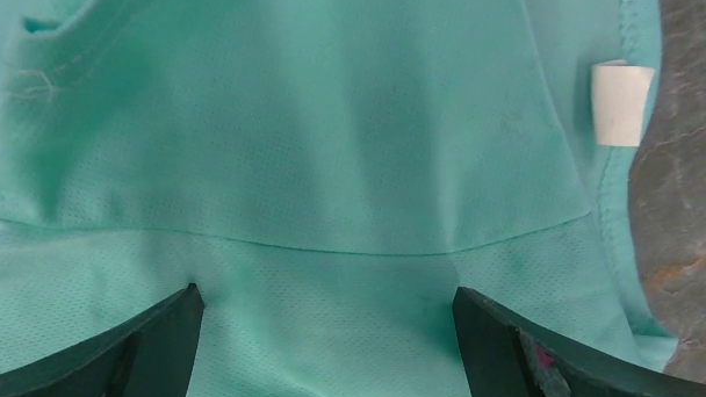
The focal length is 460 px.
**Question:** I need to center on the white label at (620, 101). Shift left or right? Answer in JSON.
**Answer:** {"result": "right"}

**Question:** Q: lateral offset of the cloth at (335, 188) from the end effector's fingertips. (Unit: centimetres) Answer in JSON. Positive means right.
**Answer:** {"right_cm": 0.3}

